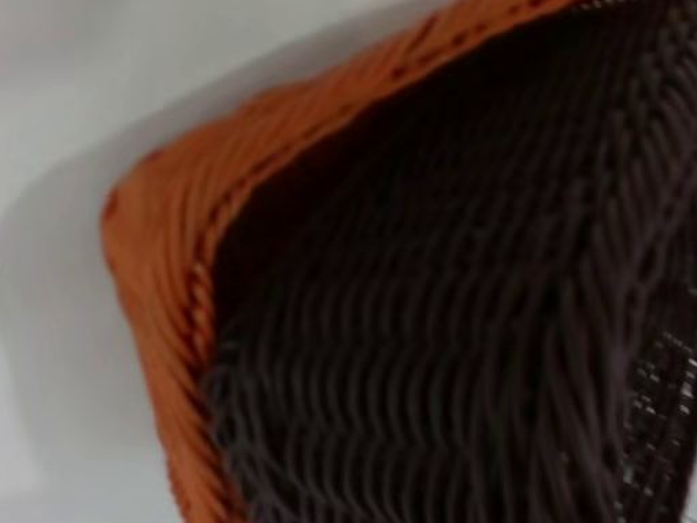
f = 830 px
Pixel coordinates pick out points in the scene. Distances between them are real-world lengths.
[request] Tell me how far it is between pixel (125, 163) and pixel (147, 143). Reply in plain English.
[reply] The distance of pixel (125, 163) from pixel (147, 143) is about 1 cm.
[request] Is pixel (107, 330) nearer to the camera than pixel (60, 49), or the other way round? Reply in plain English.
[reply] Looking at pixel (60, 49) and pixel (107, 330), the camera sits closer to pixel (60, 49).
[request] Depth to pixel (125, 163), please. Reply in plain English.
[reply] Seen from the camera, pixel (125, 163) lies at a depth of 27 cm.
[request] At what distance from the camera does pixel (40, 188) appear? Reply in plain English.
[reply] The estimated depth of pixel (40, 188) from the camera is 26 cm.
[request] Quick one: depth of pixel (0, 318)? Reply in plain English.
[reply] The z-distance from the camera to pixel (0, 318) is 26 cm.
